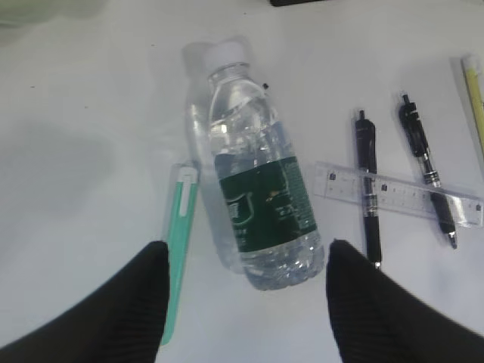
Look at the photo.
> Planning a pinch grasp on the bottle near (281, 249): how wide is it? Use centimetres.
5.7 cm
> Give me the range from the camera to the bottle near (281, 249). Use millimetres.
250 mm
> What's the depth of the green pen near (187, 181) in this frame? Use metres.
0.279 m
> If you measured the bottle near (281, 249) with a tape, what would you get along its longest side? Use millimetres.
192 mm
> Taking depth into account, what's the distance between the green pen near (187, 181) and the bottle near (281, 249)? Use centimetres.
8.7 cm
